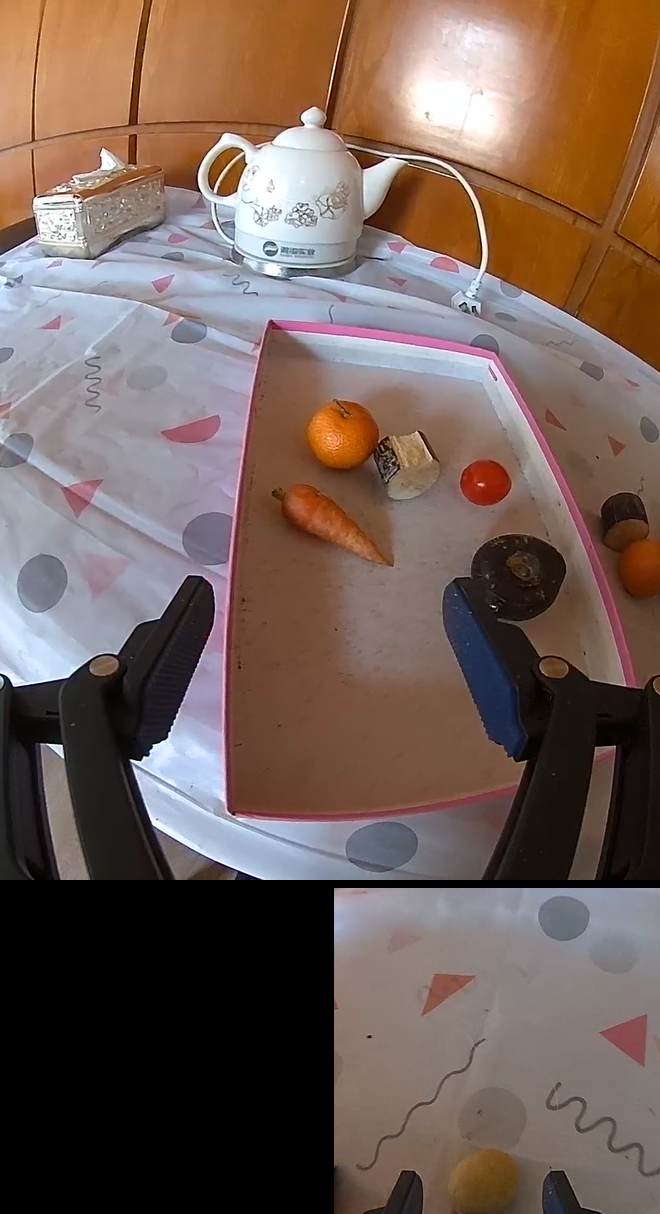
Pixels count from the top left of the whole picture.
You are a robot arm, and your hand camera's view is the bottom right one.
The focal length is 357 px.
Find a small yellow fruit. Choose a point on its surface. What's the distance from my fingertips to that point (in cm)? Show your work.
Where the fingertips would meet: at (484, 1183), depth ~ 12.9 cm
Small yellow fruit: at (484, 1181), depth ~ 13.2 cm
Forward = object depth - fingertip depth = 13.2 - 12.9 = 0.3 cm
Right of the fingertips ~ 0.0 cm
Down from the fingertips ~ 0.0 cm
Total distance = sqrt(forward**2 + right**2 + down**2) = sqrt(0.3**2 + 0.0**2 + 0.0**2) = 0.3 cm
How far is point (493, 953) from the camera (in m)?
0.199
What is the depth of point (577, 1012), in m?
0.175
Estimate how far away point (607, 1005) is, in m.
0.173
